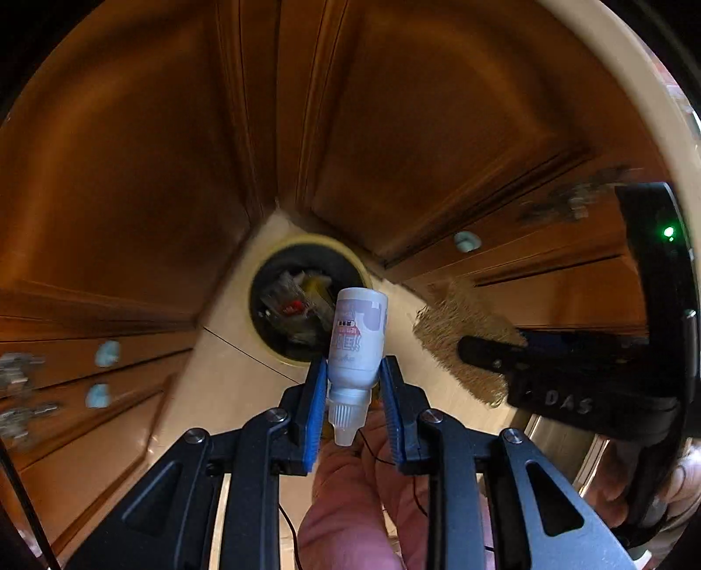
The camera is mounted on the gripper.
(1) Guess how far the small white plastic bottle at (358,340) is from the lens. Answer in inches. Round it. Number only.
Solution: 4
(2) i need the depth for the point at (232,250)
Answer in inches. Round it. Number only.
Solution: 21
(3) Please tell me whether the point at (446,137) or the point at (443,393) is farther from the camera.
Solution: point at (443,393)
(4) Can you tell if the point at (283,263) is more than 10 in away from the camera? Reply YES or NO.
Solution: YES
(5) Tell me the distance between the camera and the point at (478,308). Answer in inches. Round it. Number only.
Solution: 7
